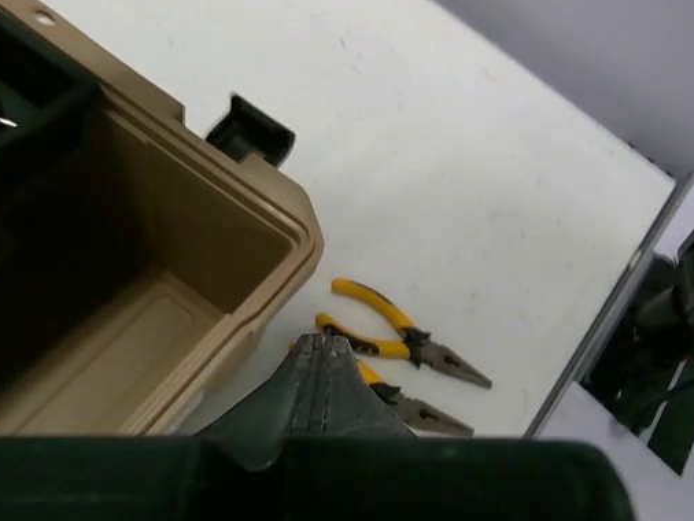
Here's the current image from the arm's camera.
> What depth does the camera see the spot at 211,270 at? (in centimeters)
38.9 centimeters or so.
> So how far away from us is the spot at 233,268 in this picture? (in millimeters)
Close to 363 millimeters.
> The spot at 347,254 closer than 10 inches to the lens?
No.
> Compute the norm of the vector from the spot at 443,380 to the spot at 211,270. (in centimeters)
Straight line: 21.6 centimeters.
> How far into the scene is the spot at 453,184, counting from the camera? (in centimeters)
57.4 centimeters from the camera.
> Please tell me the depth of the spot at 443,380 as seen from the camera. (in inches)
I'd say 18.1 inches.
